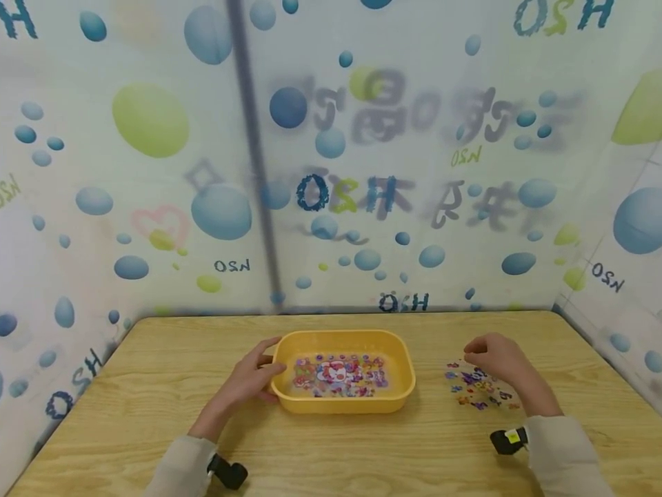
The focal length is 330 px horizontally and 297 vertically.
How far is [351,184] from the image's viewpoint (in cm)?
64.6

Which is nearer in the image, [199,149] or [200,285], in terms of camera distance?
[199,149]

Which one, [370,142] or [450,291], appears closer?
[370,142]

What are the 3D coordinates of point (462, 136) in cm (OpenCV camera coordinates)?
(23.3, -22.1, 59.0)

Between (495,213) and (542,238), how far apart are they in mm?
116

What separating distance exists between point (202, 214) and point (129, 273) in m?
0.23

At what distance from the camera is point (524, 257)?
0.71 metres

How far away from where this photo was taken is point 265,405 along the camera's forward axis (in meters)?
0.57

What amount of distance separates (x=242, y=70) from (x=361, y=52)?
0.634 feet

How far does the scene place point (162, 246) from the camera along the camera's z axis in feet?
2.21

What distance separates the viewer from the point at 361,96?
1.843ft

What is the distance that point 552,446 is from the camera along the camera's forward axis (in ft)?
1.34

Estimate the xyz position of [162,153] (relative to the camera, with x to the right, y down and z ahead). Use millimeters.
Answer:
(-305, -190, 581)

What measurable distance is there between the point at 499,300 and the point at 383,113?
0.53 meters

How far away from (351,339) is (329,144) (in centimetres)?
43.2

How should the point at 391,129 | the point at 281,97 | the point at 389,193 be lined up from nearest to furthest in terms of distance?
the point at 281,97
the point at 391,129
the point at 389,193

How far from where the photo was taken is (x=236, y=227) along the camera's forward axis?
65.8 cm

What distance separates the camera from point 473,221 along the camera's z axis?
0.69m

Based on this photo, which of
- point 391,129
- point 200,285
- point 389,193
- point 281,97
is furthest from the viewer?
point 200,285

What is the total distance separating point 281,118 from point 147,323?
1.959 ft

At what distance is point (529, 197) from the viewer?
65.5 cm

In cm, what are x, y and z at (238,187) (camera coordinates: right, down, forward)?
(-17.6, -12.9, 61.6)

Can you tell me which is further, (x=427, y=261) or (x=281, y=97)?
(x=427, y=261)
